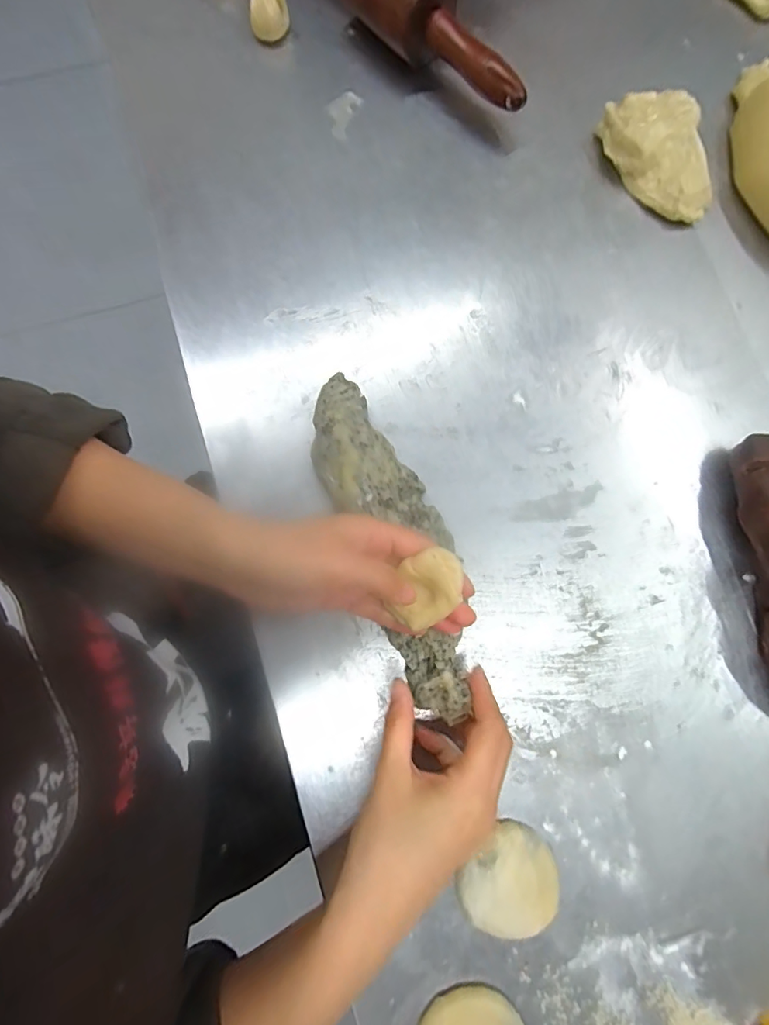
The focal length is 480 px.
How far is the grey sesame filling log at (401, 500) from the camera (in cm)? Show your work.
Endpoints: (325, 383), (469, 715)
True span ≈ 25.1 cm
Span in pixels = √((469 - 325)² + (715 - 383)²) = 362 px
Distance = focal length × true span / span in pixels = 480 × 25.1 / 362 = 33.3 cm
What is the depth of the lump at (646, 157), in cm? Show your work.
Endpoints: (669, 89), (670, 222)
True span ≈ 11.0 cm
Span in pixels = √((670 - 669)² + (222 - 89)²) = 133 px
Distance = focal length × true span / span in pixels = 480 × 11.0 / 133 = 39.7 cm
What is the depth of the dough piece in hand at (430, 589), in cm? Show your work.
Endpoints: (426, 549), (426, 631)
True span ≈ 5.0 cm
Span in pixels = 631 - 549 = 82 px
Distance = focal length × true span / span in pixels = 480 × 5.0 / 82 = 29.3 cm
